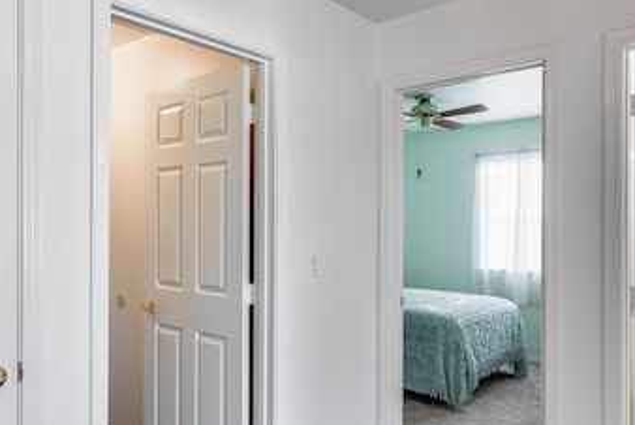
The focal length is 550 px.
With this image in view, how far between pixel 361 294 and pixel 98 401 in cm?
152

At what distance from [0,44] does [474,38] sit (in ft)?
6.74

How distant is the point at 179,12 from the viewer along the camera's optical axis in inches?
78.7

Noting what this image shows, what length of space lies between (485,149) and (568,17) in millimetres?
3722

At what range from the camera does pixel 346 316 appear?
2.81 m

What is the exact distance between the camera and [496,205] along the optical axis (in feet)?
19.6

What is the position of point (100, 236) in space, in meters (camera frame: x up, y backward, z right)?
(-0.08, -1.74, -0.71)

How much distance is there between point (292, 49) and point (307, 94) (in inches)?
8.5

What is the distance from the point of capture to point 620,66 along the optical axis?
2296 millimetres

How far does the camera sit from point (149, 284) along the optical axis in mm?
2854

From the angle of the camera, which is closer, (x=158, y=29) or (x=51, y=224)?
(x=51, y=224)

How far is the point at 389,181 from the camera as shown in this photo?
3006 millimetres

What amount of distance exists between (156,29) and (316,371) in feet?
5.47

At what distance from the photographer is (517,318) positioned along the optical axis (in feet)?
16.3

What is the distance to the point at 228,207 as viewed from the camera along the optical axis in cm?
246

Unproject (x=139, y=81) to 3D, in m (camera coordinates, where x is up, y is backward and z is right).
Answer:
(0.78, -3.24, -1.07)

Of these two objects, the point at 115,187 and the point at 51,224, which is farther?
the point at 115,187

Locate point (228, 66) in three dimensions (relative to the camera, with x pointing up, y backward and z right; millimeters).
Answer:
(768, -2876, -478)

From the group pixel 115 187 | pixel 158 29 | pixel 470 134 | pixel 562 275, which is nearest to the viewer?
pixel 158 29

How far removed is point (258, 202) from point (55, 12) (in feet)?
3.62

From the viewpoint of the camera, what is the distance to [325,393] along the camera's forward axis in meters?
2.67

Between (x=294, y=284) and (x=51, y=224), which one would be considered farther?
(x=294, y=284)

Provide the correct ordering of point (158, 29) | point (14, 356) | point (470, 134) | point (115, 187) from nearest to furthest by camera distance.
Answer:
point (14, 356), point (158, 29), point (115, 187), point (470, 134)
